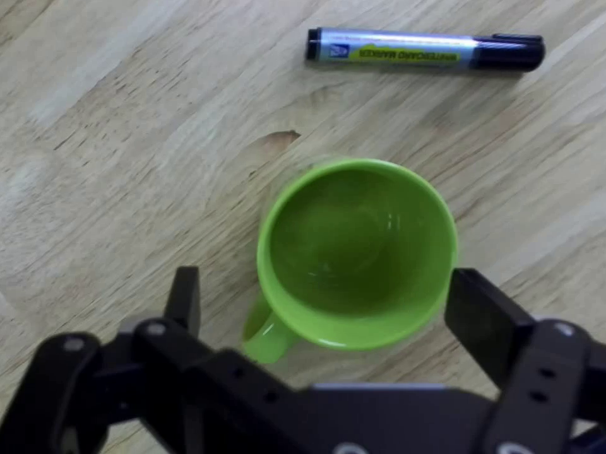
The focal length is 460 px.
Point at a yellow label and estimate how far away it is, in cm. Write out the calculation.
Pixel: (404, 55)
Edge pixels: (351, 51), (460, 58)
Size in the image = sqrt((460 - 351)^2 + (58 - 51)^2) = 109 px
True size ≈ 6.0 cm
Depth = focal length * true size / size in the image = 460 * 6.0 / 109 = 25.3 cm
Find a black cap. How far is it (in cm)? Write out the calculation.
Pixel: (509, 52)
Edge pixels: (475, 50), (544, 54)
Size in the image = sqrt((544 - 475)^2 + (54 - 50)^2) = 69 px
True size ≈ 3.7 cm
Depth = focal length * true size / size in the image = 460 * 3.7 / 69 = 24.7 cm
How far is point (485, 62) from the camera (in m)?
0.254
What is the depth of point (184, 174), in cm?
29.1
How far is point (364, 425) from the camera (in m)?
0.083
